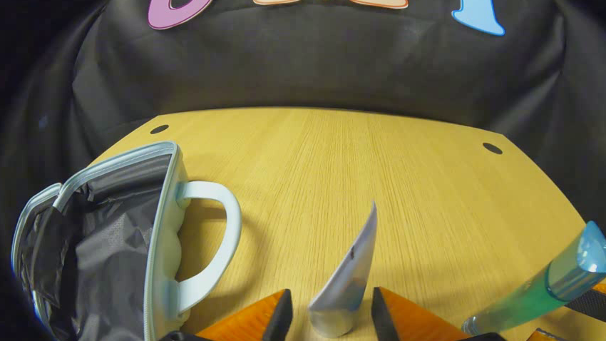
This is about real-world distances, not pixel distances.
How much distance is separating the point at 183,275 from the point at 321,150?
275mm

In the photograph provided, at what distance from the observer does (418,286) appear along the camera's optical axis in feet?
0.489

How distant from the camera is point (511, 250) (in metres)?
0.160

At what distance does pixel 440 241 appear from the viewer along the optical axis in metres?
0.189

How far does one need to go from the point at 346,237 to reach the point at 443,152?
0.286m

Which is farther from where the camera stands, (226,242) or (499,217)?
(499,217)

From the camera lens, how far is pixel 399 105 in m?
0.501

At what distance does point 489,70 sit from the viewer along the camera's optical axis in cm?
37.9

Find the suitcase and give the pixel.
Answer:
(115, 253)

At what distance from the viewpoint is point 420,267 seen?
166mm

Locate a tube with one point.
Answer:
(346, 280)

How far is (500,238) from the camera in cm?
17.9

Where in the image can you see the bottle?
(542, 289)

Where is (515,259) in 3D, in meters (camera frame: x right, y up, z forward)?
(0.231, -0.103, 0.149)

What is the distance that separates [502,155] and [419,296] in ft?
1.441

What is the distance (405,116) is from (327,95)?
0.661ft

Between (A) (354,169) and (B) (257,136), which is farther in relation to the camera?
(B) (257,136)

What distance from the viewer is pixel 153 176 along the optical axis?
258 mm

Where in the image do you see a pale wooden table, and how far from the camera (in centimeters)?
(336, 175), 29.8 centimeters

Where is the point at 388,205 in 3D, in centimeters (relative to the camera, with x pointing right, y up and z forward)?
(9.6, -4.4, 24.1)

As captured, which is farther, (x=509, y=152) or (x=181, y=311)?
(x=509, y=152)
